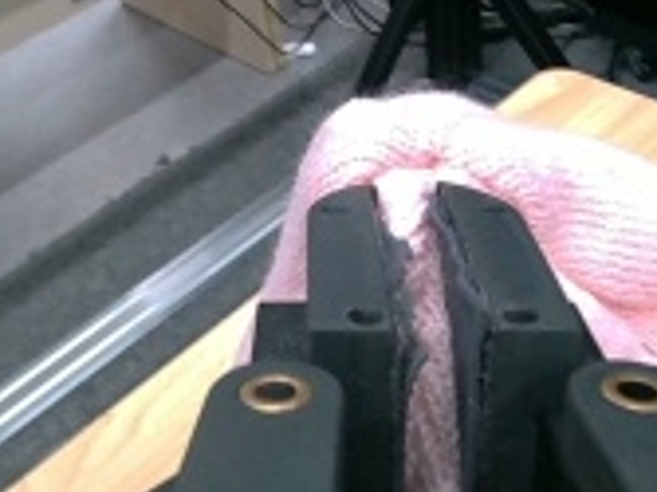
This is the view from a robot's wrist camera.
Estimate the true distance between the point at (60, 179) and the point at (135, 446). 1.22 metres
Measure the point at (139, 297) to the point at (190, 179), straight line. 0.29 metres
The point at (139, 297) — depth? 1.35 metres
Relative to the camera, is the point at (580, 108) nearer than the point at (190, 179)? (yes/no) yes
